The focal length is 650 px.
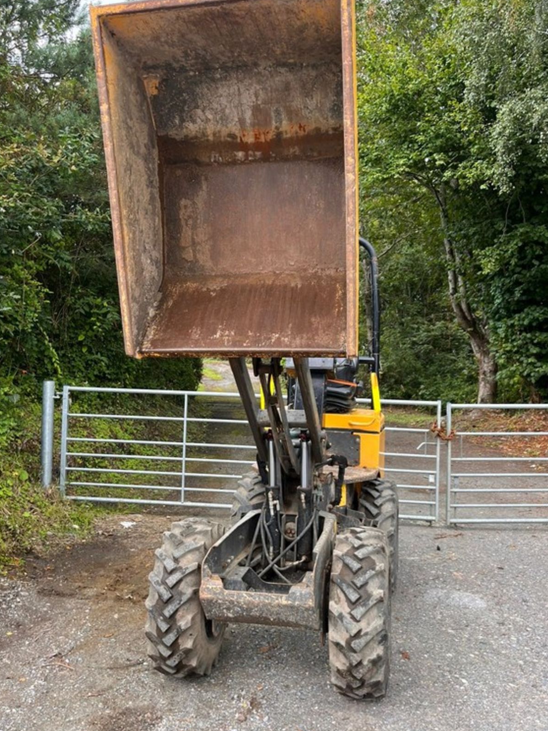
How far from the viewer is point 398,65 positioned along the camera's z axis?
15.0 meters

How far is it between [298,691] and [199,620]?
2.28 ft

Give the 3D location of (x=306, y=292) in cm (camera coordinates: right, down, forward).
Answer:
(16, -36, 318)

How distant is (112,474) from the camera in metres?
7.94

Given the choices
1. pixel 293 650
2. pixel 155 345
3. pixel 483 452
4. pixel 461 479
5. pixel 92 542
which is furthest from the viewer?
pixel 483 452

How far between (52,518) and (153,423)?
4.61m

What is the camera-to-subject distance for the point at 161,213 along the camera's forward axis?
3.39m

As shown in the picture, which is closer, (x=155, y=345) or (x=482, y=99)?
(x=155, y=345)

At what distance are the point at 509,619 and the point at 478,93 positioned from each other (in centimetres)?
1072

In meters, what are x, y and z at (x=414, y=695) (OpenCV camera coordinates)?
(0.77, 1.82, 3.63)

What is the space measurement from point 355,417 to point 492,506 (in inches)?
98.1

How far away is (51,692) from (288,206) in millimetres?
2913

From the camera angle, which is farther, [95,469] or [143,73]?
[95,469]

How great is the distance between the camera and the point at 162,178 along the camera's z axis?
133 inches

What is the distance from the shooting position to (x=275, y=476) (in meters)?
3.86

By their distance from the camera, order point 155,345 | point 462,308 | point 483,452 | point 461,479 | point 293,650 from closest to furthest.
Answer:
point 155,345 < point 293,650 < point 461,479 < point 483,452 < point 462,308

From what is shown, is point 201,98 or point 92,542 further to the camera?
point 92,542

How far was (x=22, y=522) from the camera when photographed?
19.0 ft

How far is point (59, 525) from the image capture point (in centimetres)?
617

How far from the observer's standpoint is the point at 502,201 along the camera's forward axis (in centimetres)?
1445

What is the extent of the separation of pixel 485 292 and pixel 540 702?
12.8 meters

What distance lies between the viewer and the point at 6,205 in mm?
6204

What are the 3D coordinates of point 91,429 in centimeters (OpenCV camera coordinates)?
(-237, 84, 844)
